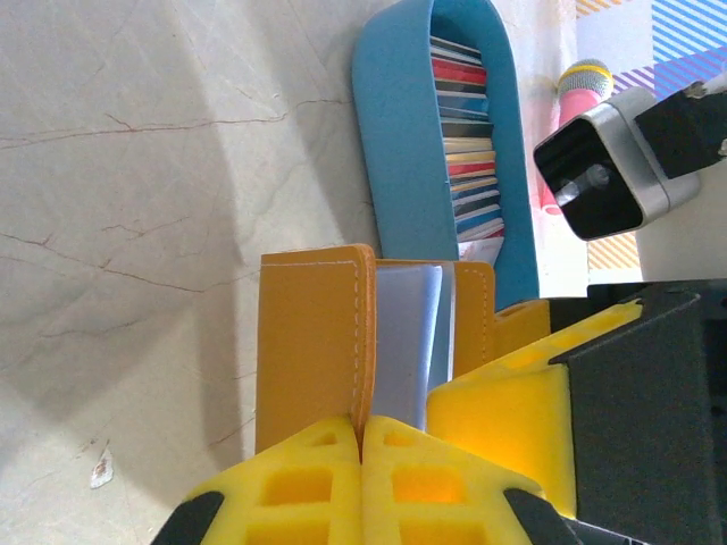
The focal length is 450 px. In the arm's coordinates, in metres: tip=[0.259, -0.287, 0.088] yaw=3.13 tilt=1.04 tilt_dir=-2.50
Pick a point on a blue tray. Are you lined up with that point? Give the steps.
Blue tray: at (394, 93)
Going straight down, the gripper lands at: (275, 425)
Error right in the picture ≈ 0.072 m
Error up in the picture ≈ 0.116 m
Picture right, in the arm's axes = (cos(yaw), sin(yaw)) = (cos(3.13), sin(3.13)) = (-1.000, 0.012)
Picture up, in the arm's axes = (-sin(yaw), cos(yaw)) = (-0.012, -1.000)
Move = error right * picture right + error up * picture up = 0.072 * (-1.000, 0.012) + 0.116 * (-0.012, -1.000) = (-0.073, -0.115) m
Target = tip + move = (0.259, -0.287) + (-0.073, -0.115) = (0.186, -0.402) m
Distance to move = sqrt((-0.073)^2 + (-0.115)^2) = 0.136 m
Lined up (within 0.02 m)? 0.136 >= 0.02, so no
